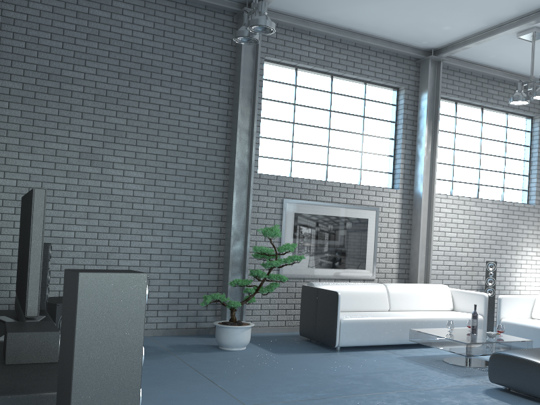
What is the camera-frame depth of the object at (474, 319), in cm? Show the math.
Opposite edges: (475, 304), (473, 334)
Actual size across the line of sight ~ 31.8 cm
Size in the image = sqrt((475 - 473)**2 + (334 - 304)**2) = 30 px
Focal length ~ 600 px
Depth = focal length * actual size / size in the image = 600 * 31.8 / 30 = 636.0 cm
